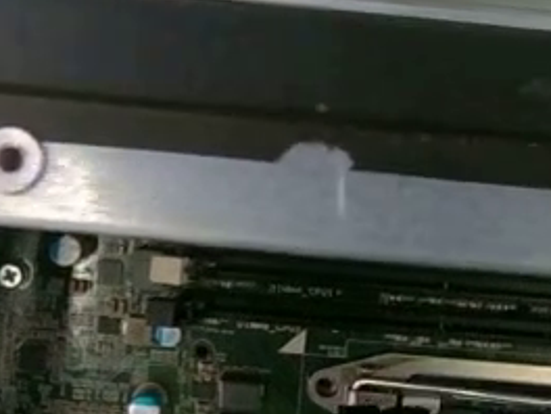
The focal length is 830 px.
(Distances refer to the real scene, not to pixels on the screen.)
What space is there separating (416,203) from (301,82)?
0.01m

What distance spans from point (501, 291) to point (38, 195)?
0.548ft

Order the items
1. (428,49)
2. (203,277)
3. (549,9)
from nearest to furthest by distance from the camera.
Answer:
(428,49)
(203,277)
(549,9)

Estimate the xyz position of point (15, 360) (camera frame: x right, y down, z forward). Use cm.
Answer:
(-6.5, 3.8, 21.8)

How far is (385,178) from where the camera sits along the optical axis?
6.3 cm

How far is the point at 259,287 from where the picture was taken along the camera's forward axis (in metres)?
0.21

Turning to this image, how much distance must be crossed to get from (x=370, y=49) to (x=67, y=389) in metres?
0.18

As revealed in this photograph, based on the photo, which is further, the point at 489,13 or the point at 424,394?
the point at 489,13

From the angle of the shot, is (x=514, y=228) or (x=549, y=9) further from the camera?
(x=549, y=9)

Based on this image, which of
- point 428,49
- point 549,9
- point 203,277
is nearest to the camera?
point 428,49

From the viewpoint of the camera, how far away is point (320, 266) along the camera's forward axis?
0.694 feet

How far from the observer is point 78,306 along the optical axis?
0.710 feet

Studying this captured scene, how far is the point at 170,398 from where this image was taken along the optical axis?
21.8cm

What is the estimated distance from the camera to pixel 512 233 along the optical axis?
0.06 m

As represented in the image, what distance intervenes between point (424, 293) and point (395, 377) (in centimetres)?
2.2

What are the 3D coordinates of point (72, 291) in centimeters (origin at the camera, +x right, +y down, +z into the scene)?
(-5.1, 2.1, 21.6)

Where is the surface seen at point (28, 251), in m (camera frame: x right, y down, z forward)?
(-0.062, 0.011, 0.216)

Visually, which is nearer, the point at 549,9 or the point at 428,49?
the point at 428,49

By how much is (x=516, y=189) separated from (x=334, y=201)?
0.01 meters

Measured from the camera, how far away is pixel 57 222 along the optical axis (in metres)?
0.07

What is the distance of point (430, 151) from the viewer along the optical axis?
0.06 m

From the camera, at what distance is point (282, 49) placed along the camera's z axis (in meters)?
0.06

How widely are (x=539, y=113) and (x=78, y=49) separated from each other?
35 mm
